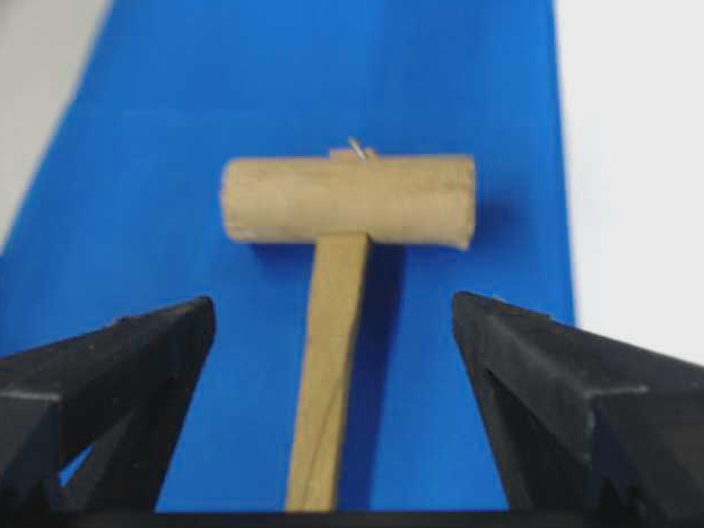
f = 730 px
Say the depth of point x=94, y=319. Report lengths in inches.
14.6 inches

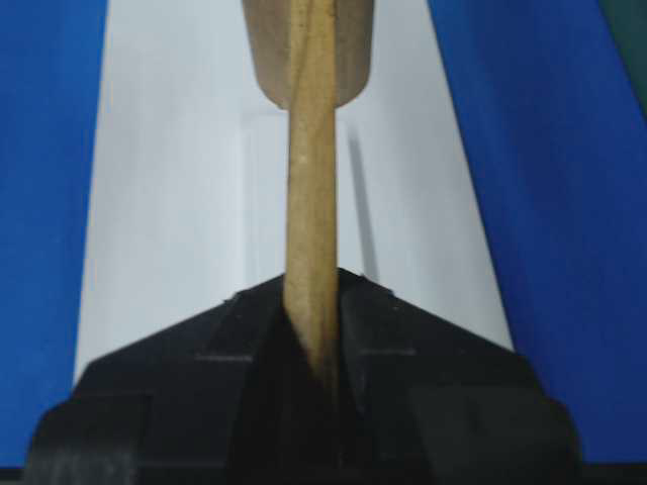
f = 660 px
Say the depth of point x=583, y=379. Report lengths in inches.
14.4 inches

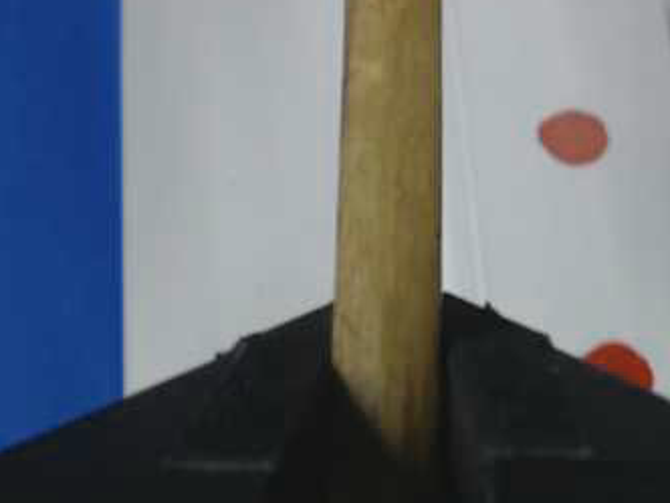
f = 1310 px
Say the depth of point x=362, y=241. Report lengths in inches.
5.0 inches

